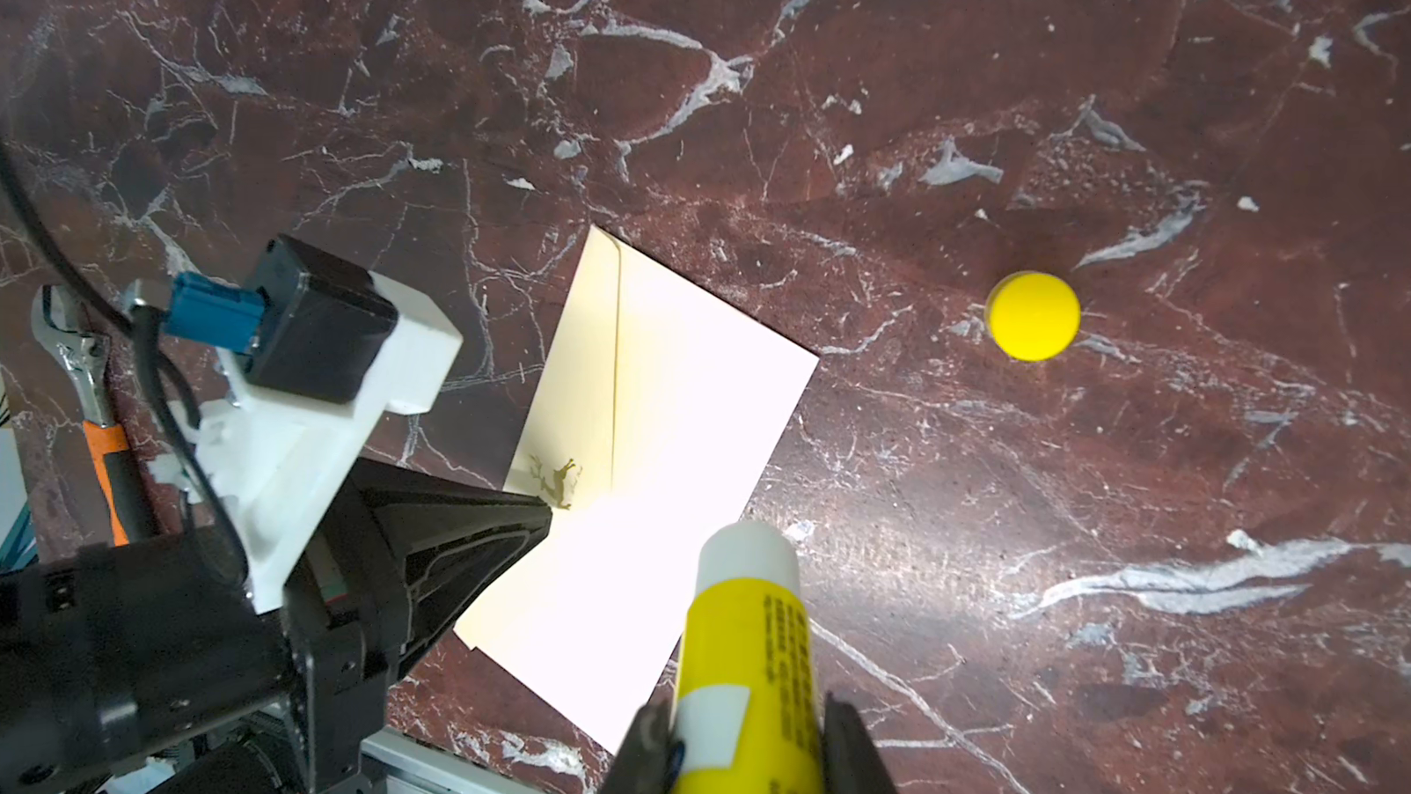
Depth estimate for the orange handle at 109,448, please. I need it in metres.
0.39 m, roughly.
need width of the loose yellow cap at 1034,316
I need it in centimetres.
Somewhere near 3 cm.
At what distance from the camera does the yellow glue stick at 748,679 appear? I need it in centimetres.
Approximately 9 cm.
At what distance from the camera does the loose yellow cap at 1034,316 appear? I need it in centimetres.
About 18 cm from the camera.
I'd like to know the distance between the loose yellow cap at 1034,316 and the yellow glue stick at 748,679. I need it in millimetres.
Somewhere around 142 mm.
